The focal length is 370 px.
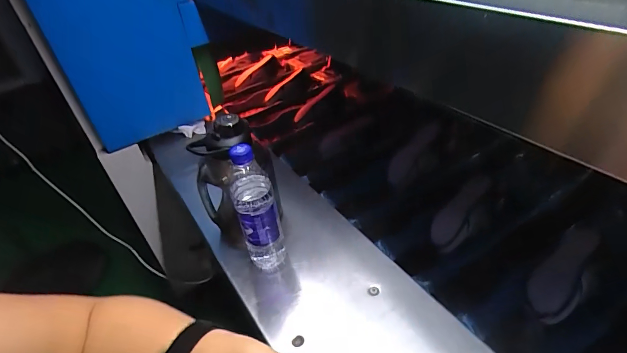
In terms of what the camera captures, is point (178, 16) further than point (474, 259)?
Yes

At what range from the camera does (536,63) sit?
0.585 m

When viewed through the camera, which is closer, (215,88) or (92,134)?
(92,134)

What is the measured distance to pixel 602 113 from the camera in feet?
2.058

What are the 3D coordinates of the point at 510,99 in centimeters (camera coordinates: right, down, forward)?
(35.8, -14.0, 67.9)

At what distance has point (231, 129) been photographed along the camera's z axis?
609 mm

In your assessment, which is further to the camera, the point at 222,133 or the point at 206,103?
the point at 206,103

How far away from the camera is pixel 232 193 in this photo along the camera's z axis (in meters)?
0.579

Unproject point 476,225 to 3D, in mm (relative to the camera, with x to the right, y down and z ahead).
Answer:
(301, 91, 691)

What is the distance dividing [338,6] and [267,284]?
440mm

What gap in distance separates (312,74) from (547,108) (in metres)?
0.852

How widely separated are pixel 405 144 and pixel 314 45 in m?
0.336

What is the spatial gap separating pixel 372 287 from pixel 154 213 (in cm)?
88.5

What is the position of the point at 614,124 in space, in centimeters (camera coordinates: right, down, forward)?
(51.0, -8.8, 63.2)

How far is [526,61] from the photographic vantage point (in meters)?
0.572

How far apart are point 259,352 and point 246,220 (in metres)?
0.343

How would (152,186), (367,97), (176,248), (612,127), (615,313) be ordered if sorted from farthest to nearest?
(176,248) > (152,186) > (367,97) > (612,127) > (615,313)

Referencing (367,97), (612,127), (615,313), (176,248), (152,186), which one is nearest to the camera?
(615,313)

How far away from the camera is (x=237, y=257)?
2.262 feet

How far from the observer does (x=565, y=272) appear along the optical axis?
0.585 metres

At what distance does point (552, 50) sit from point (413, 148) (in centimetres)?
34.3

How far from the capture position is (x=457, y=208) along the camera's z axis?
70.8 centimetres

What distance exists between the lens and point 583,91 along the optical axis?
0.616m
